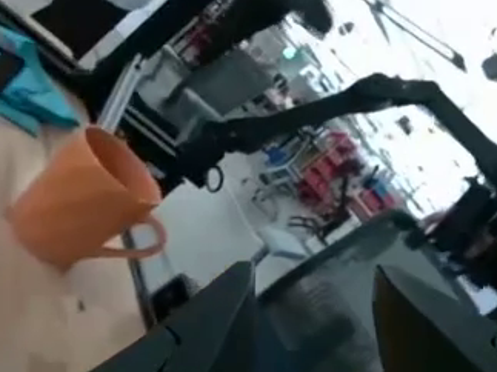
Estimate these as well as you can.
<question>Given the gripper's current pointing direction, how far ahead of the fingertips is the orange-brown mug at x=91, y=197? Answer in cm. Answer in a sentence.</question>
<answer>In the pointing direction, the distance still to close between the jaws and the orange-brown mug at x=91, y=197 is 27.2cm.</answer>
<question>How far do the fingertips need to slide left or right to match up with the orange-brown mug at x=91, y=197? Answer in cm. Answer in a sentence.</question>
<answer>To line the gripper up with the orange-brown mug at x=91, y=197, it needs to move 15.7cm left.</answer>
